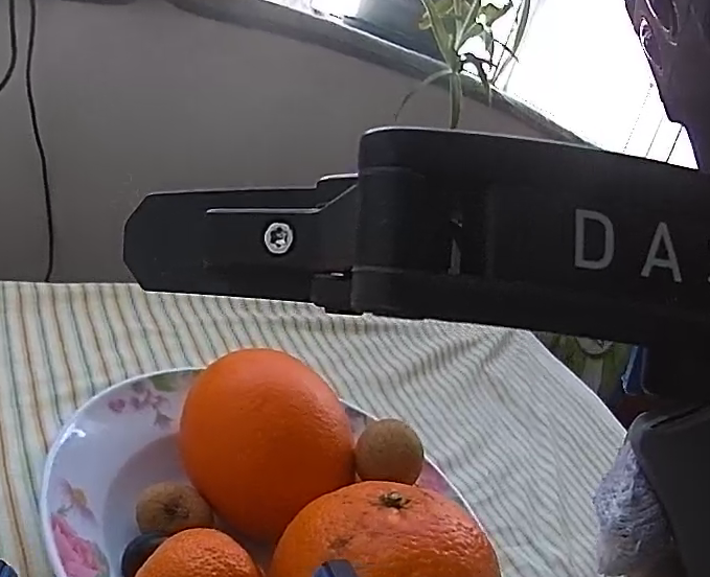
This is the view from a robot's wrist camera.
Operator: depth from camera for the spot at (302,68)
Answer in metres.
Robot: About 0.573 metres from the camera.
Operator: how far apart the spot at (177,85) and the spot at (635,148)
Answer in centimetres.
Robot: roughly 188.5 centimetres
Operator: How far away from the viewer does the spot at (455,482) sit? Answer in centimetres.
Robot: Roughly 34.0 centimetres from the viewpoint.
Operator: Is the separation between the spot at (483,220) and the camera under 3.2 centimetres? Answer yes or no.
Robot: no
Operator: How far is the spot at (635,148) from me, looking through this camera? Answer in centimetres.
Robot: I'd estimate 201.3 centimetres.
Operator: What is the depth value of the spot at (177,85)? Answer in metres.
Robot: 0.523 metres, roughly.
